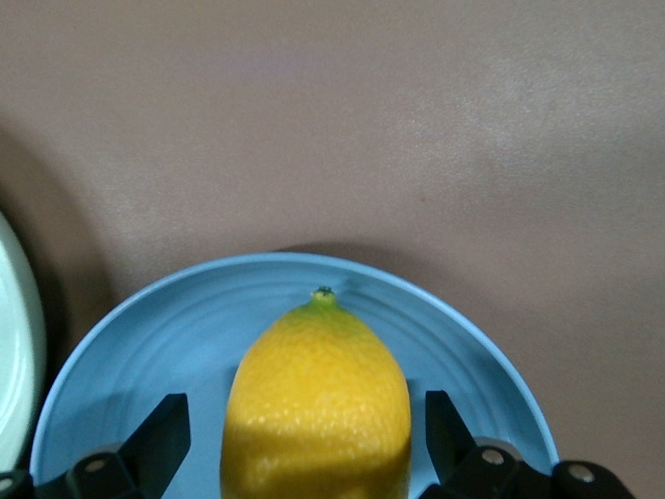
Query: Distance of the spot at pixel (x=354, y=95) from the lens?
Result: 154 mm.
Query: Distance of the spot at pixel (x=49, y=128) from the lens?
Result: 163 mm.
Query: Distance of the spot at pixel (x=429, y=189) from the lens?
Result: 156 mm.
Query: Distance of the spot at pixel (x=647, y=166) from the lens?
Result: 149 mm.
Query: Distance of the spot at pixel (x=205, y=32) from the lens?
Result: 155 mm.
